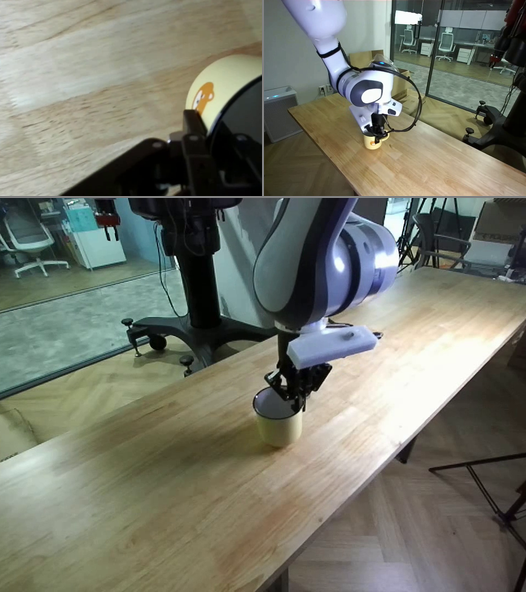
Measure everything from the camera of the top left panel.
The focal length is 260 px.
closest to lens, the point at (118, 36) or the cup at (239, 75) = The cup at (239, 75)
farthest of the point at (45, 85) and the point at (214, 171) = The point at (45, 85)
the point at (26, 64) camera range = 9 inches
